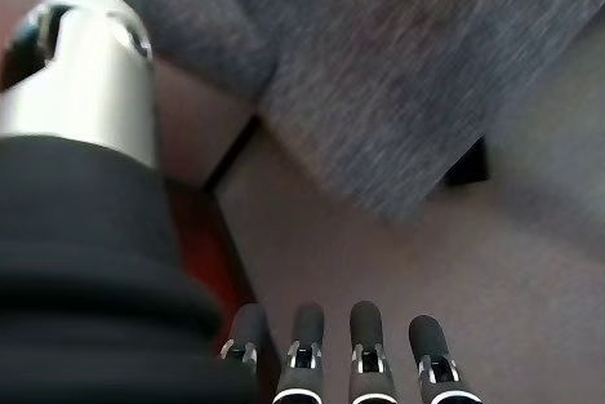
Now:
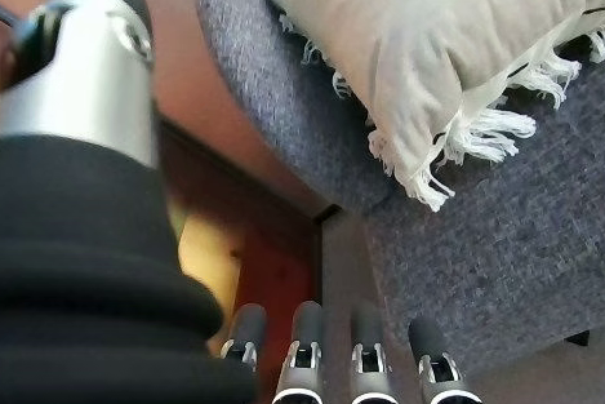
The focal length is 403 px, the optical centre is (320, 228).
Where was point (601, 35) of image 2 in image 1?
out of view
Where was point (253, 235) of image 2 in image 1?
hidden
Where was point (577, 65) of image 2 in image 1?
out of view
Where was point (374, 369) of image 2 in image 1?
on the gripper
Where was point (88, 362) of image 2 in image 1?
on the gripper
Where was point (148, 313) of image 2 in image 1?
on the gripper
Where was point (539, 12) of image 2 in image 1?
out of view
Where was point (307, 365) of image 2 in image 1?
on the gripper
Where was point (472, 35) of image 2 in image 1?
out of view
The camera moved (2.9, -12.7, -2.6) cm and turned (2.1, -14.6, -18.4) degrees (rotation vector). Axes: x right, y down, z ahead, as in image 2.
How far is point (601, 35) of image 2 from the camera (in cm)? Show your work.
Same point in image 1: out of view, so can't triangulate
Depth by eye ≈ 39.9 cm
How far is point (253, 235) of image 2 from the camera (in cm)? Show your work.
Same point in image 1: hidden, so can't triangulate
Depth by eye ≈ 119.7 cm
